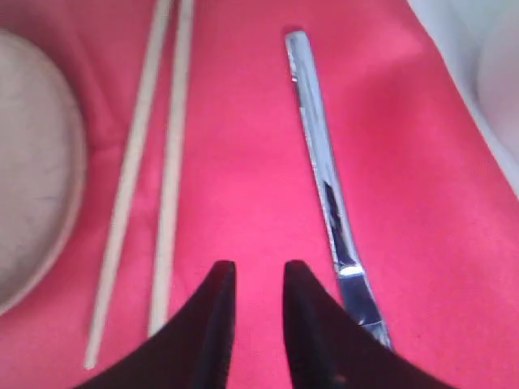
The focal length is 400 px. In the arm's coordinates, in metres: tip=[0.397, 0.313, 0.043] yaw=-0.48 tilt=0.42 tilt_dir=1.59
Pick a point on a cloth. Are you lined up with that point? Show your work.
Cloth: at (433, 206)
Going straight down, the gripper lands at: (285, 257)
Offset right in the image ≈ 0.061 m
Offset up in the image ≈ 0.024 m
Image right, in the arm's axes = (cos(yaw), sin(yaw)) = (cos(-0.48), sin(-0.48)) = (0.887, -0.462)
Image up, in the arm's axes = (-sin(yaw), cos(yaw)) = (0.462, 0.887)
Move = offset right * image right + offset up * image up = 0.061 * (0.887, -0.462) + 0.024 * (0.462, 0.887) = (0.065, -0.007) m
Target = tip + move = (0.397, 0.313) + (0.065, -0.007) = (0.462, 0.306) m
Length of the move = sqrt(0.065^2 + (-0.007)^2) = 0.065 m
Lined up (within 0.02 m)? 0.065 >= 0.02, so no
